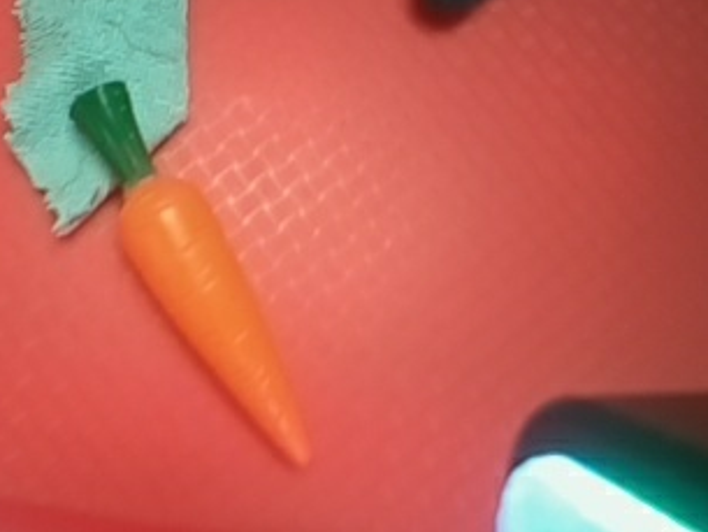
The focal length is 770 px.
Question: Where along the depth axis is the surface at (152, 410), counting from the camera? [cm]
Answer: I'd estimate 23.2cm.

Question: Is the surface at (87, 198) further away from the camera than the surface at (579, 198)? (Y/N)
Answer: N.

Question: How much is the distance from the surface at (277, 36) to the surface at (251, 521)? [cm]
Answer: Somewhere around 15.8cm.

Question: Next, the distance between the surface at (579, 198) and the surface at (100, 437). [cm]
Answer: Estimated: 17.7cm.

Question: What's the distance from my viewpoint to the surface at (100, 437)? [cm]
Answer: Roughly 22.7cm.

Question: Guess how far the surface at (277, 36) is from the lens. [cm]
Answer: Close to 25.8cm.

